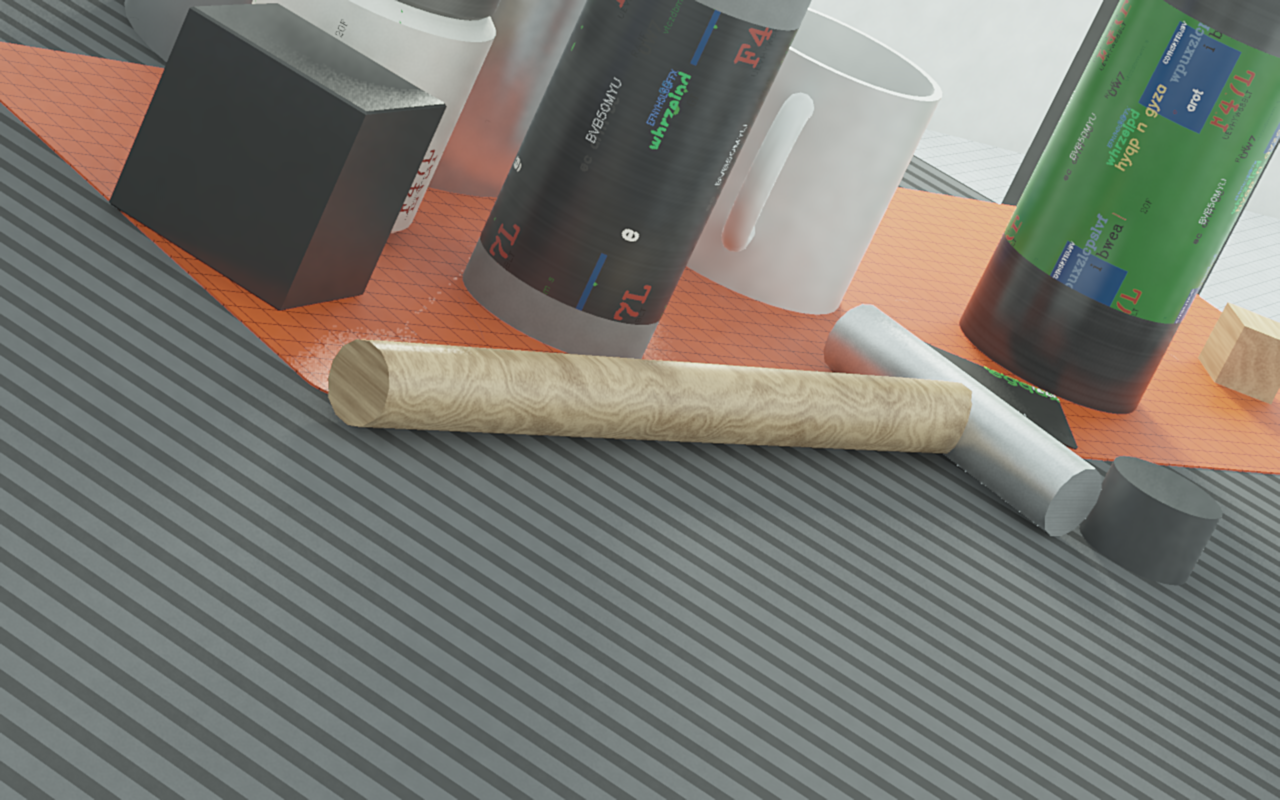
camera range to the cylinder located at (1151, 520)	1.23 m
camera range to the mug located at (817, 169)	1.32 m
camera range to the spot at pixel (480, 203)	1.30 m
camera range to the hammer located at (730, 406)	1.15 m
